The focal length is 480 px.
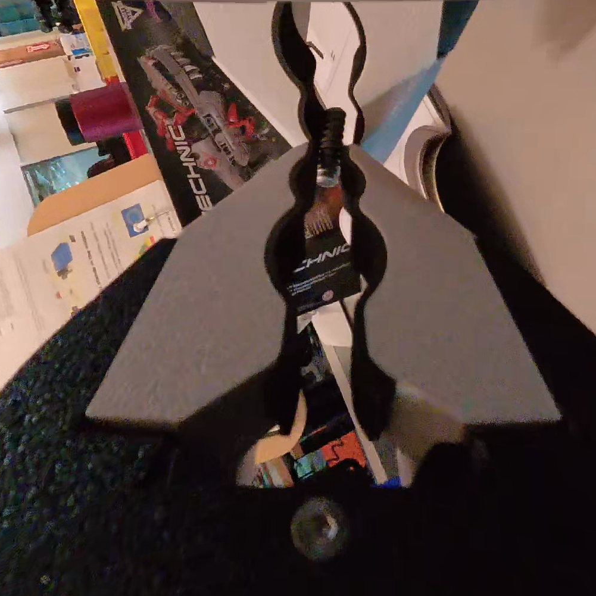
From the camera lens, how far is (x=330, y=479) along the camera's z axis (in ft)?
7.065

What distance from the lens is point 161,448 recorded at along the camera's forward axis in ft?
0.223

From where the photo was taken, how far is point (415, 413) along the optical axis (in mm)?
71

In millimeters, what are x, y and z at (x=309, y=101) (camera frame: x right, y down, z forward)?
(4, -60, 133)

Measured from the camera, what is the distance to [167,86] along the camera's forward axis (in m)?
0.375

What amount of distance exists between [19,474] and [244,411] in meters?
0.028

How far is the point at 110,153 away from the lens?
2789 millimetres

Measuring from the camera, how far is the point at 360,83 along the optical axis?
0.392 ft

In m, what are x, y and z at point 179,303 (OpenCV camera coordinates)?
(-0.020, -0.001, 0.085)

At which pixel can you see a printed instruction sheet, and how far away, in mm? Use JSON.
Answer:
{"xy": [13, 309], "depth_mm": 573}

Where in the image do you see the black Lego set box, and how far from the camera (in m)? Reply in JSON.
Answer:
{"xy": [199, 123], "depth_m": 0.379}

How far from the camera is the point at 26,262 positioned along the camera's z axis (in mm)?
555

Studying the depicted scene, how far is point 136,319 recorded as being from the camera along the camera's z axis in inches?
3.26
